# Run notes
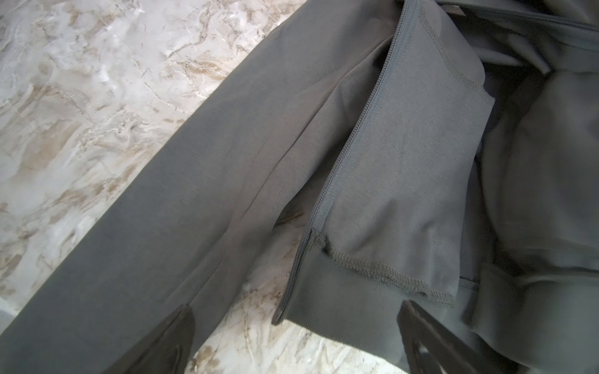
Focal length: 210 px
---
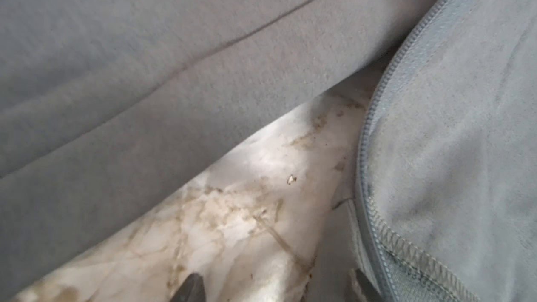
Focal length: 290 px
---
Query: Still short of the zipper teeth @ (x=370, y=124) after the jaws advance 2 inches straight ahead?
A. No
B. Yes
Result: A
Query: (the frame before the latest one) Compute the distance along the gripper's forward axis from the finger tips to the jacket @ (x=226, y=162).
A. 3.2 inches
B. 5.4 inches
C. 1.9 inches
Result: B
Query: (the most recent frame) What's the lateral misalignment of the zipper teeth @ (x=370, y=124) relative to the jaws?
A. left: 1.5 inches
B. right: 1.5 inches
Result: B
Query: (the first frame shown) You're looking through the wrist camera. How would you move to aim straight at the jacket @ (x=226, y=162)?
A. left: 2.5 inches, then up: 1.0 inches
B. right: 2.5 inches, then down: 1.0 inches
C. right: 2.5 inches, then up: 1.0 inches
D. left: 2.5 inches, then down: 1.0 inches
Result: A
